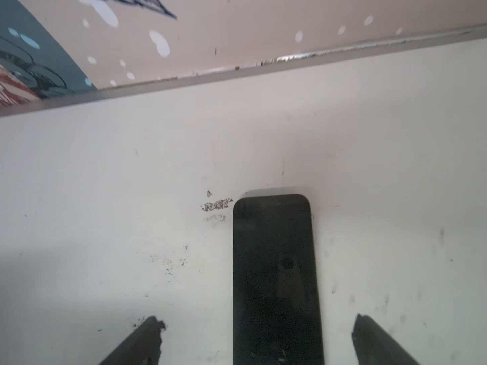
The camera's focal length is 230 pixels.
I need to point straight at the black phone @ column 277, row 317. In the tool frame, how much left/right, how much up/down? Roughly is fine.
Right: 16 millimetres, then down: 78 millimetres
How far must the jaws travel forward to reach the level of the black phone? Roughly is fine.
64 millimetres
